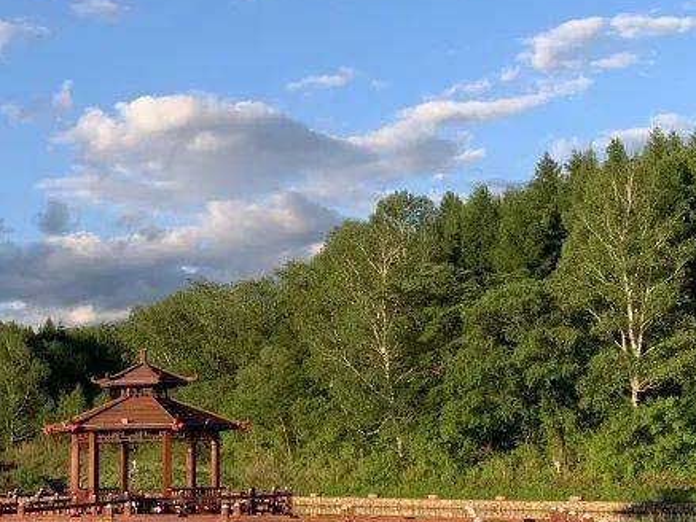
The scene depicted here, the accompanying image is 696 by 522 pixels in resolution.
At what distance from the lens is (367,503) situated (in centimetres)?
3547

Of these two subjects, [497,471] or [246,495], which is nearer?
[246,495]

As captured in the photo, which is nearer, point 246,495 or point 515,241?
point 246,495

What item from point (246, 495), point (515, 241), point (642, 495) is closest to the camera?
point (246, 495)

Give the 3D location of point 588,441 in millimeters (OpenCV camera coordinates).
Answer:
(7737, 5958, 37924)

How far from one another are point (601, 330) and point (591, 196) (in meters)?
6.55

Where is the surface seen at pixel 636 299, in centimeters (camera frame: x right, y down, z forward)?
(995, 137, 4073)

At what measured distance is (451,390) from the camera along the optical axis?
39378mm

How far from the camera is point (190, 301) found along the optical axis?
6668 cm

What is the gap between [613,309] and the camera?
41.5 metres

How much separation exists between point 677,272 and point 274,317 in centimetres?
2448

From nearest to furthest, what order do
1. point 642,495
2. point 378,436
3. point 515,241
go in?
point 642,495, point 378,436, point 515,241

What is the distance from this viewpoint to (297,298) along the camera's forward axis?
56.1 metres

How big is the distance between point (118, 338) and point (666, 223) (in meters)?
40.6

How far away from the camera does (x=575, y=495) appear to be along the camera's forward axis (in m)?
35.0

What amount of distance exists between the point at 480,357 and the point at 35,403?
91.7ft

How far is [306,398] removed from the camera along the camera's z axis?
146 ft

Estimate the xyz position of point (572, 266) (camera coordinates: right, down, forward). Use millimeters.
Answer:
(8382, 206, 43742)

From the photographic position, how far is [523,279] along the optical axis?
4468 centimetres

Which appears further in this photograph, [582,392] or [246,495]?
[582,392]

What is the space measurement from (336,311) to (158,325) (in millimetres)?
22457

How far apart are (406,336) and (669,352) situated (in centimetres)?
928

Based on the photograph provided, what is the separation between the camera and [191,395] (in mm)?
57412
